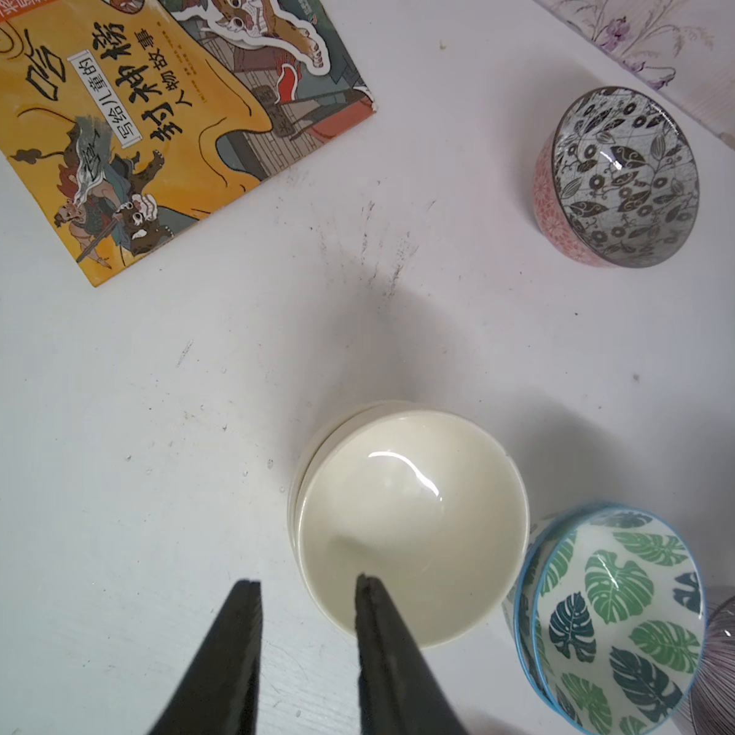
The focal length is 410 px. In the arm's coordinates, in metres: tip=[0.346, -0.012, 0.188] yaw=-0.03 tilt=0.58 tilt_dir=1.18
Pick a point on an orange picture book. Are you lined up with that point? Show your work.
Orange picture book: at (143, 106)
Where the gripper would land: (248, 465)
Error right in the picture ≈ -0.068 m
Error up in the picture ≈ 0.213 m
Picture right, in the arm's axes = (cos(yaw), sin(yaw)) = (cos(-0.03), sin(-0.03)) = (1.000, -0.030)
Picture up, in the arm's axes = (-sin(yaw), cos(yaw)) = (0.030, 1.000)
Move = error right · picture right + error up · picture up = -0.068 · (1.000, -0.030) + 0.213 · (0.030, 1.000) = (-0.062, 0.215) m
Goal = tip + move = (0.346, -0.012) + (-0.062, 0.215) = (0.284, 0.203) m
Distance to move = √((-0.062)² + 0.215²) = 0.224 m
Lined up (within 0.02 m)? 0.224 ≥ 0.02, so no
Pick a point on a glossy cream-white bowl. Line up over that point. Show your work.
Glossy cream-white bowl: at (410, 498)
Where the gripper would land: (248, 465)
Error right in the picture ≈ 0.091 m
Error up in the picture ≈ -0.015 m
Picture right, in the arm's axes = (cos(yaw), sin(yaw)) = (cos(-0.03), sin(-0.03)) = (1.000, -0.030)
Picture up, in the arm's axes = (-sin(yaw), cos(yaw)) = (0.030, 1.000)
Move = error right · picture right + error up · picture up = 0.091 · (1.000, -0.030) + (-0.015) · (0.030, 1.000) = (0.091, -0.018) m
Goal = tip + move = (0.346, -0.012) + (0.091, -0.018) = (0.437, -0.030) m
Distance to move = √(0.091² + (-0.018)²) = 0.093 m
Lined up before moving (within 0.02 m)? 0.093 ≥ 0.02, so no
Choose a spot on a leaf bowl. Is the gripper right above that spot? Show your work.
Leaf bowl: at (614, 190)
Where the gripper would land: (248, 465)
Error right in the picture ≈ 0.279 m
Error up in the picture ≈ 0.190 m
Picture right, in the arm's axes = (cos(yaw), sin(yaw)) = (cos(-0.03), sin(-0.03)) = (1.000, -0.030)
Picture up, in the arm's axes = (-sin(yaw), cos(yaw)) = (0.030, 1.000)
Move = error right · picture right + error up · picture up = 0.279 · (1.000, -0.030) + 0.190 · (0.030, 1.000) = (0.285, 0.182) m
Goal = tip + move = (0.346, -0.012) + (0.285, 0.182) = (0.631, 0.170) m
Distance to move = √(0.285² + 0.182²) = 0.338 m
Lined up (within 0.02 m)? 0.338 ≥ 0.02, so no
